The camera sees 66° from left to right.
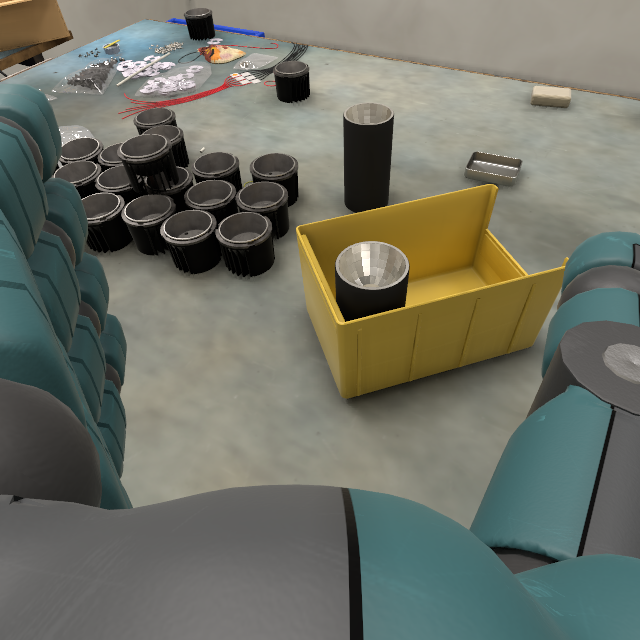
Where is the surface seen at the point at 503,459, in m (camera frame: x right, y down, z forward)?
(0.039, 0.029, 0.103)

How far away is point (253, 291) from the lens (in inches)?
25.11

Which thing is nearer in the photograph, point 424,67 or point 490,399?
point 490,399

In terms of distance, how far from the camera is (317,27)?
3233mm

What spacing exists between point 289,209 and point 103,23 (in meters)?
3.180

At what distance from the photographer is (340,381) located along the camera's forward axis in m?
0.497

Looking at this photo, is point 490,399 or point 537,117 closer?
point 490,399

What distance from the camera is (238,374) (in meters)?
0.549

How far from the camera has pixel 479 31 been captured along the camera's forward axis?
2.762 metres

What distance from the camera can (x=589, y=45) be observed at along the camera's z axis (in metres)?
2.544

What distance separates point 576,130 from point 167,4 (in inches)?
139.24

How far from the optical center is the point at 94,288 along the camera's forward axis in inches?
6.59

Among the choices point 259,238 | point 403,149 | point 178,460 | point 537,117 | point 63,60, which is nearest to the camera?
point 178,460

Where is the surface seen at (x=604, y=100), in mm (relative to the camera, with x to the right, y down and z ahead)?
(551, -425, 950)

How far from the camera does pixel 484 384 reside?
0.524m

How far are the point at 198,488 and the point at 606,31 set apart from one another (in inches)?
118.50

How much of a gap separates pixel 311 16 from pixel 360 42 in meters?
0.377

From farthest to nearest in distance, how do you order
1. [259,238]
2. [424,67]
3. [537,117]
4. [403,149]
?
[424,67], [537,117], [403,149], [259,238]

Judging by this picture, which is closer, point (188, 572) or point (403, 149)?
point (188, 572)

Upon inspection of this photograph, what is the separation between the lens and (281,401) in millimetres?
522

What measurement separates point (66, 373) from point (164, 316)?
1.883 ft

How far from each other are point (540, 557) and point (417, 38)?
340.6 centimetres

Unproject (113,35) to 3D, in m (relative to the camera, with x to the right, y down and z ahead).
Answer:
(-0.567, -0.781, 1.346)
